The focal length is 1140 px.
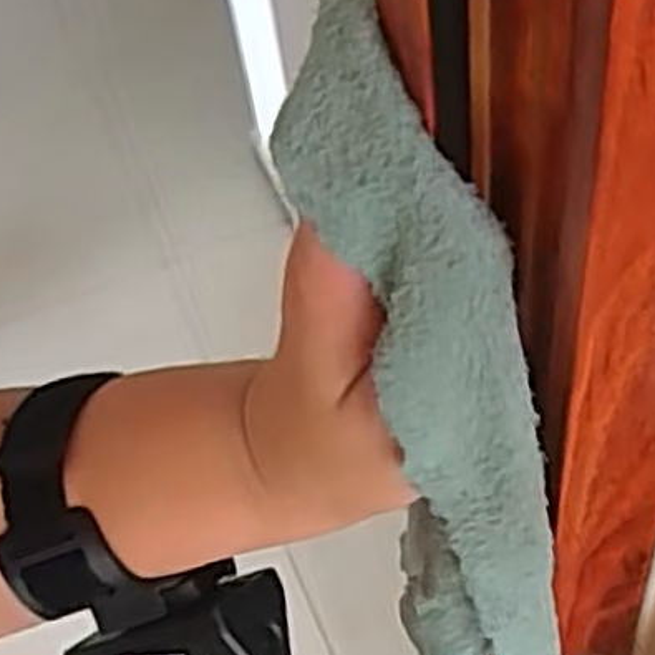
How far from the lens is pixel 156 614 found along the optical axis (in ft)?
1.157

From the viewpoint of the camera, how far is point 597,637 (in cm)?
37.9

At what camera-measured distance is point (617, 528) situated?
0.317 m

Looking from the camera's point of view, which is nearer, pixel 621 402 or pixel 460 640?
pixel 621 402

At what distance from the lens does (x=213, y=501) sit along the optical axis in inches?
12.35

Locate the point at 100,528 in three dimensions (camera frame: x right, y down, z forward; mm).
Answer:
(-62, 56, 326)

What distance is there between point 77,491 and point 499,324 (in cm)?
14.2

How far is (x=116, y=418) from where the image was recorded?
0.329 metres

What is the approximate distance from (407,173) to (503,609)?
0.451 ft

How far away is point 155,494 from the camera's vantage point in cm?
32.2

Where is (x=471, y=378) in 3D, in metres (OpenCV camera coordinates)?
(0.032, 0.011, 0.251)

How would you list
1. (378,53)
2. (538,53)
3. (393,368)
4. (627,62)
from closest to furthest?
1. (627,62)
2. (538,53)
3. (378,53)
4. (393,368)

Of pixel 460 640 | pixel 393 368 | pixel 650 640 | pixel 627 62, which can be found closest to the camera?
pixel 627 62

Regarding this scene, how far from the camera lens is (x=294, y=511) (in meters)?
0.302

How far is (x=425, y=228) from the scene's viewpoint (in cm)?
23.5

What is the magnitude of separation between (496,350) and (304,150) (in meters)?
0.060

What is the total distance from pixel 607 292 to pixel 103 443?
15.8 centimetres

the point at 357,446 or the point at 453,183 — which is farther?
the point at 357,446

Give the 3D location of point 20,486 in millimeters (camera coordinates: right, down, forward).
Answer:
(-84, 44, 327)

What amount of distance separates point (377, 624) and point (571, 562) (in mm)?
1144

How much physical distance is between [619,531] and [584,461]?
53 mm

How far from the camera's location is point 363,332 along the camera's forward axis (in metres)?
0.263

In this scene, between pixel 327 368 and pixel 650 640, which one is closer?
pixel 327 368
